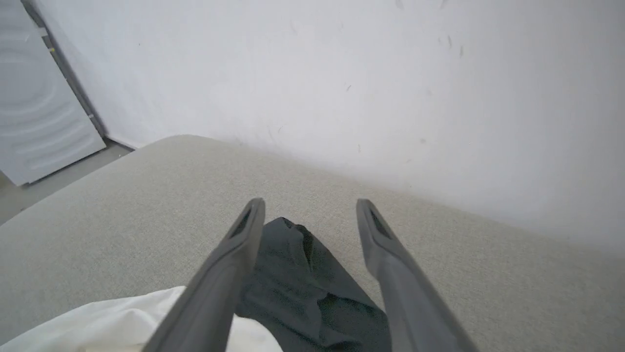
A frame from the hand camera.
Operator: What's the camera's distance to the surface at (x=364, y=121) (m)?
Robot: 0.482 m.
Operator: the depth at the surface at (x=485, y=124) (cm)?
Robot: 36.6 cm.
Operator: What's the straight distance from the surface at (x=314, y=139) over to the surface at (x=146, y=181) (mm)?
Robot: 357 mm.
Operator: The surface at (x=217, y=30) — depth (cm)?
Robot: 56.7 cm.
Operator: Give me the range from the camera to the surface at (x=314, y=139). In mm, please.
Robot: 583 mm.
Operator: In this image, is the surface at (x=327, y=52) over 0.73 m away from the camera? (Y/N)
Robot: N.
